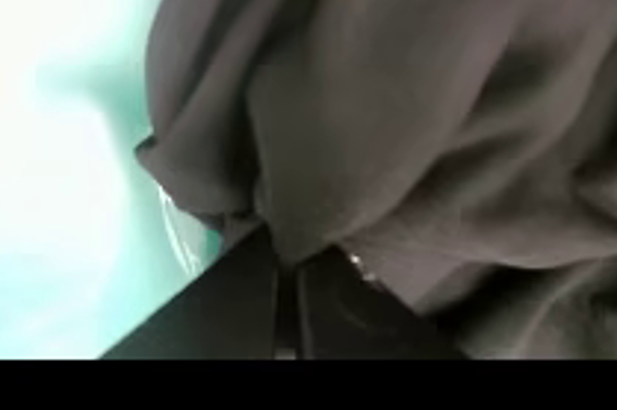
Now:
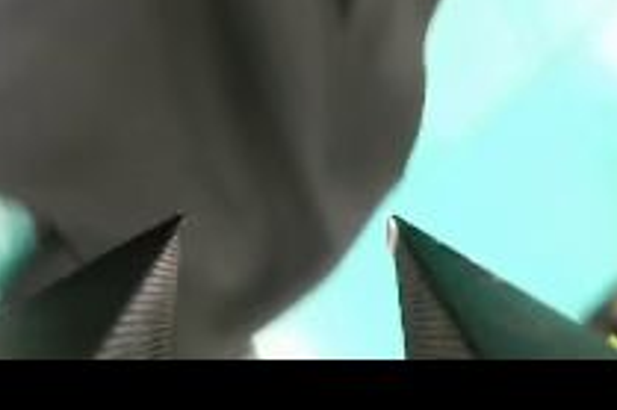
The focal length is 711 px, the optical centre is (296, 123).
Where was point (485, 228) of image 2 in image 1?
out of view
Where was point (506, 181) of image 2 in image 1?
out of view
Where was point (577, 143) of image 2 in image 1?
out of view
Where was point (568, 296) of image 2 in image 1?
out of view
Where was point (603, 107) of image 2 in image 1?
out of view
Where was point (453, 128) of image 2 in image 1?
out of view
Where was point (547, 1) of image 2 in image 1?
out of view
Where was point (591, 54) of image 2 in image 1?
out of view
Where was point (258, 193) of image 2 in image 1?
out of view
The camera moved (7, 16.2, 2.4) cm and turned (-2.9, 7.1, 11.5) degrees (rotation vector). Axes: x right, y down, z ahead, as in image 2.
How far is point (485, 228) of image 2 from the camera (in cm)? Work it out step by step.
Match in image 1: out of view, so can't triangulate
Estimated depth: about 38.3 cm
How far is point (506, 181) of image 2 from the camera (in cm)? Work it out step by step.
Match in image 1: out of view, so can't triangulate
Estimated depth: about 37.8 cm
